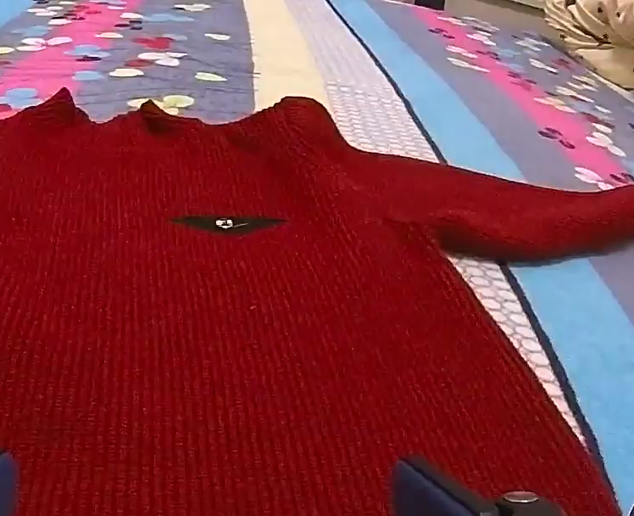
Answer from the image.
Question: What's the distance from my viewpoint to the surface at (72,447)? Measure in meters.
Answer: 0.273m.

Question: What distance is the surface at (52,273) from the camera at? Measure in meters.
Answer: 0.377m.

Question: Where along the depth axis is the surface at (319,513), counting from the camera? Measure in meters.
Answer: 0.273m.

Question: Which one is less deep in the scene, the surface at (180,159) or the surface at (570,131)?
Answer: The surface at (180,159).

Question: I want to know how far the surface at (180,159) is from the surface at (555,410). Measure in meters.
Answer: 0.372m.

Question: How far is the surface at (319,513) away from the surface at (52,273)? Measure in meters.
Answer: 0.225m.

